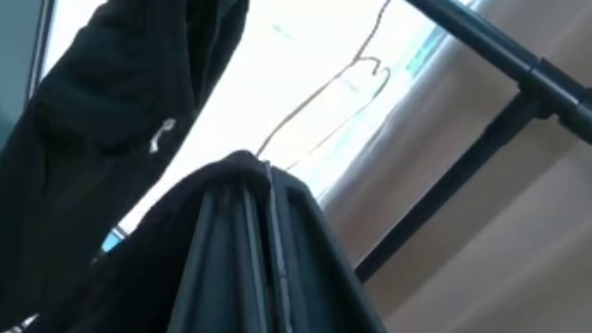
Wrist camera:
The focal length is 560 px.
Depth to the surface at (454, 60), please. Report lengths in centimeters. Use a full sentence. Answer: The estimated depth of the surface at (454, 60) from the camera is 65.5 centimetres.
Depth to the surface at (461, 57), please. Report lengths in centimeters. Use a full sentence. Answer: The estimated depth of the surface at (461, 57) from the camera is 65.0 centimetres.
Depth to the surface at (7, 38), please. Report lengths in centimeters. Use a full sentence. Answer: The estimated depth of the surface at (7, 38) from the camera is 121.2 centimetres.
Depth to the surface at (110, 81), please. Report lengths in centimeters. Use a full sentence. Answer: The estimated depth of the surface at (110, 81) from the camera is 53.3 centimetres.
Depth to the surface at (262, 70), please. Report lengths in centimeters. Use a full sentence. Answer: The estimated depth of the surface at (262, 70) from the camera is 109.9 centimetres.
